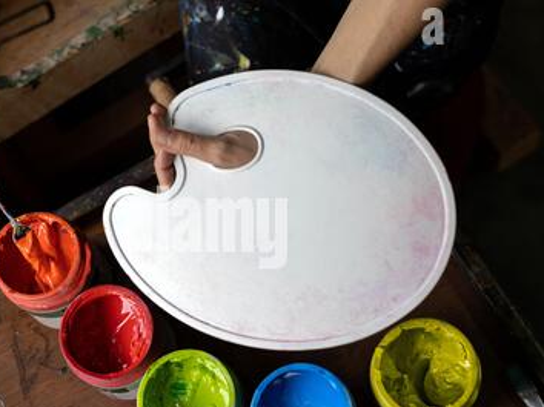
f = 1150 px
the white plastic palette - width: 12.1 inches
